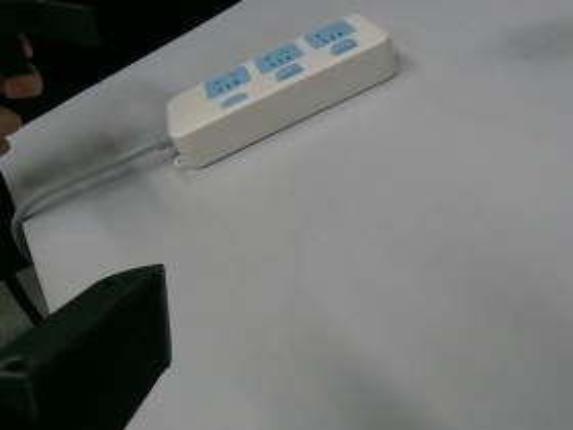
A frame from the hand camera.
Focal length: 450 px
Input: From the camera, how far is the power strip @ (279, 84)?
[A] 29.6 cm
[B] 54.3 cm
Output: A
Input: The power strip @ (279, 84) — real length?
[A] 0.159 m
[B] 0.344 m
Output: A
